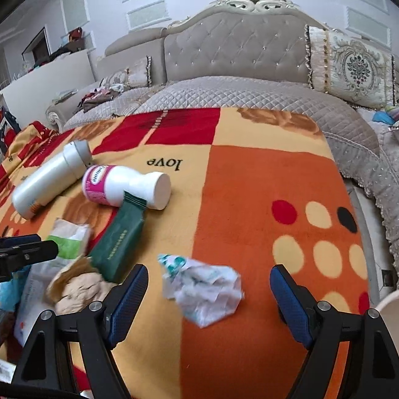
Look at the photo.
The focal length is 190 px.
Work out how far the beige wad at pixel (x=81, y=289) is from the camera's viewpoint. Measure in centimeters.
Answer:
10.8 cm
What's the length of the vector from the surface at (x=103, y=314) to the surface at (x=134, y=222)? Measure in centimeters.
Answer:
10.5 cm
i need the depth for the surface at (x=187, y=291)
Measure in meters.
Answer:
0.116 m
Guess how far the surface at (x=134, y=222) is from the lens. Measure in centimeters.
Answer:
16.5 cm
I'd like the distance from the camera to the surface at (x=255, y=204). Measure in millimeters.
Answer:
192 mm
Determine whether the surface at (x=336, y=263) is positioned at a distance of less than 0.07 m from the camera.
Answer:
no
